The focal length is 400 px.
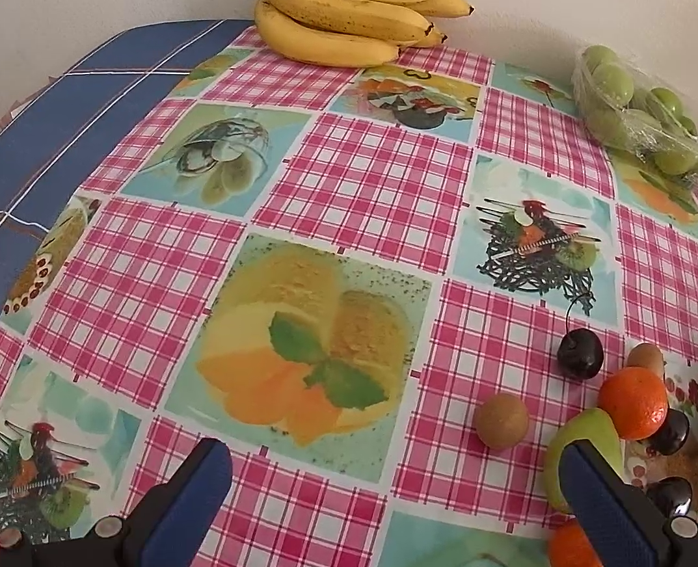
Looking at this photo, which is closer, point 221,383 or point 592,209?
point 221,383

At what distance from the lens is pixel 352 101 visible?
31.8cm

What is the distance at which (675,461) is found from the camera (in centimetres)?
16.2

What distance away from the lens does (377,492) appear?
0.164 metres

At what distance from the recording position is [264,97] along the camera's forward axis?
32.5cm

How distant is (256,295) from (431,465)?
129 millimetres

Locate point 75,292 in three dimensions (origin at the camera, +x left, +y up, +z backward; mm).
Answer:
(183, 0, -222)

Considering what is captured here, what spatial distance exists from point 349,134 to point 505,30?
258mm

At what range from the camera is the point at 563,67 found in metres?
0.370

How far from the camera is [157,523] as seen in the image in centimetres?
6.7

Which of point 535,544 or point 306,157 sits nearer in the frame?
point 535,544

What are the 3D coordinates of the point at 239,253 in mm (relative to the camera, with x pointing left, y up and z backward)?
(65, 18, -233)

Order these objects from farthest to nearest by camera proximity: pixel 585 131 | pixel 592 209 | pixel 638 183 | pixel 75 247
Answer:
pixel 585 131
pixel 638 183
pixel 592 209
pixel 75 247

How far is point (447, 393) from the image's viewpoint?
0.626 feet

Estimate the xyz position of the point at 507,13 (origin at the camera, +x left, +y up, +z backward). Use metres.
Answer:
(-0.164, 0.312, -0.350)

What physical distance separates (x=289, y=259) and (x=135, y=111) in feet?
0.854

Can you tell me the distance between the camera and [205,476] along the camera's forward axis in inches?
3.54

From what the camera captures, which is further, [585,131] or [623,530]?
[585,131]

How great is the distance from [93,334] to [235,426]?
11.0 centimetres

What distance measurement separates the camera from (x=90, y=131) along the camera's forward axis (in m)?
0.320

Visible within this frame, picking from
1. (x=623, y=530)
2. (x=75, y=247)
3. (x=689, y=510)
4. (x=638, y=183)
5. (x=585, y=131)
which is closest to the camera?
(x=623, y=530)

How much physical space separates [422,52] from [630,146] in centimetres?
24.2

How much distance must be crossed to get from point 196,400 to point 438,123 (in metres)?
0.268
